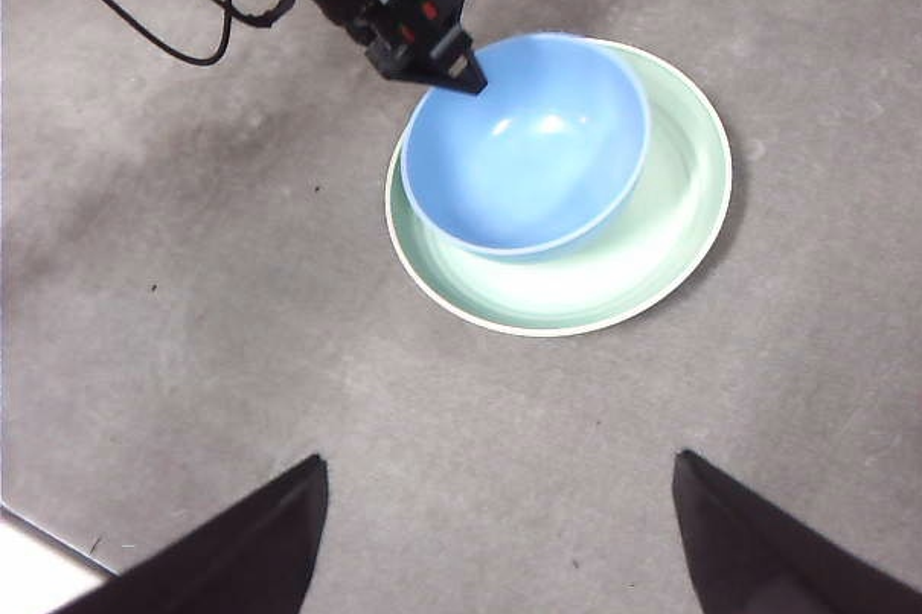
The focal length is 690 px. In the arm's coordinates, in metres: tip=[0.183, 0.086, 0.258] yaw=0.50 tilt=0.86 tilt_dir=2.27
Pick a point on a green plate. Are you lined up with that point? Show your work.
Green plate: pixel (595, 282)
Spot straight below the gripper: (607, 589)
Error right in the picture ~ 0.004 m
Error up in the picture ~ 0.161 m
Picture right, in the arm's axes = (cos(yaw), sin(yaw)) = (cos(0.50), sin(0.50)) = (0.878, 0.479)
Picture up, in the arm's axes = (-sin(yaw), cos(yaw)) = (-0.479, 0.878)
Move = error right * picture right + error up * picture up = 0.004 * (0.878, 0.479) + 0.161 * (-0.479, 0.878) = (-0.074, 0.143) m
Target = tip + move = (0.183, 0.086) + (-0.074, 0.143) = (0.109, 0.229) m
Distance to move = sqrt((-0.074)**2 + 0.143**2) = 0.161 m
Lined up (within 0.02 m)? 0.161 >= 0.02, so no
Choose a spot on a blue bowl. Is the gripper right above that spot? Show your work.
Blue bowl: pixel (515, 168)
Spot straight below the gripper: (607, 589)
Error right in the picture ~ -0.041 m
Error up in the picture ~ 0.242 m
Picture right, in the arm's axes = (cos(yaw), sin(yaw)) = (cos(0.50), sin(0.50)) = (0.878, 0.479)
Picture up, in the arm's axes = (-sin(yaw), cos(yaw)) = (-0.479, 0.878)
Move = error right * picture right + error up * picture up = -0.041 * (0.878, 0.479) + 0.242 * (-0.479, 0.878) = (-0.152, 0.193) m
Target = tip + move = (0.183, 0.086) + (-0.152, 0.193) = (0.031, 0.279) m
Distance to move = sqrt((-0.152)**2 + 0.193**2) = 0.246 m
Lined up (within 0.02 m)? 0.246 >= 0.02, so no
